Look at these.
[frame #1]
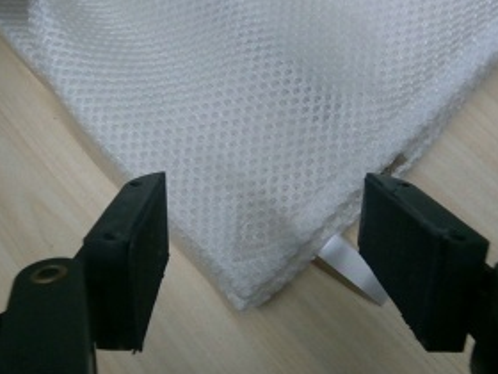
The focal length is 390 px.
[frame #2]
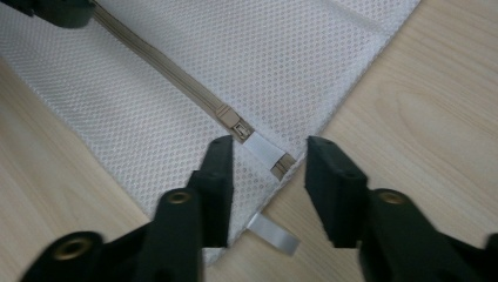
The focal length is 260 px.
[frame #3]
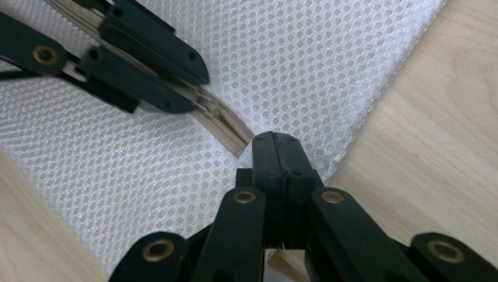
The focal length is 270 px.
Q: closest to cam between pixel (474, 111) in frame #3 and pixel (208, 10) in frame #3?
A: pixel (474, 111) in frame #3
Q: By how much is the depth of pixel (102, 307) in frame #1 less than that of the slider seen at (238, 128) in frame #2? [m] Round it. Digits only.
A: 0.10
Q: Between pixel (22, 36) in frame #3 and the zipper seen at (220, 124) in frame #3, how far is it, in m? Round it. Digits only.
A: 0.07
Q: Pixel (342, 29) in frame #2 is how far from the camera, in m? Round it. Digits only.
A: 0.18
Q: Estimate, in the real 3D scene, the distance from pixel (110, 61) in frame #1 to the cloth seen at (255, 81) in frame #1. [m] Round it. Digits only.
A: 0.07
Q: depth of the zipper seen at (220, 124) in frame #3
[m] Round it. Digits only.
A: 0.11
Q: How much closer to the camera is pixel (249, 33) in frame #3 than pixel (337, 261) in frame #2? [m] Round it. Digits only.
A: 0.03
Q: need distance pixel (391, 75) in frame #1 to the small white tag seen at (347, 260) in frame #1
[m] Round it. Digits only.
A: 0.08
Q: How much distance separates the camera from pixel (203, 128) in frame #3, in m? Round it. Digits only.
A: 0.12
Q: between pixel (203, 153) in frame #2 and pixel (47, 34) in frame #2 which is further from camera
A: pixel (47, 34) in frame #2
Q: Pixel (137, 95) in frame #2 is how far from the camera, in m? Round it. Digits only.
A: 0.19
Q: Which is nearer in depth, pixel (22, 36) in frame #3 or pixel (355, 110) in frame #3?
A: pixel (22, 36) in frame #3
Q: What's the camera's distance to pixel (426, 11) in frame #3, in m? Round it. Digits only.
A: 0.11
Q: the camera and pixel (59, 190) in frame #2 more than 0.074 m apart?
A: yes
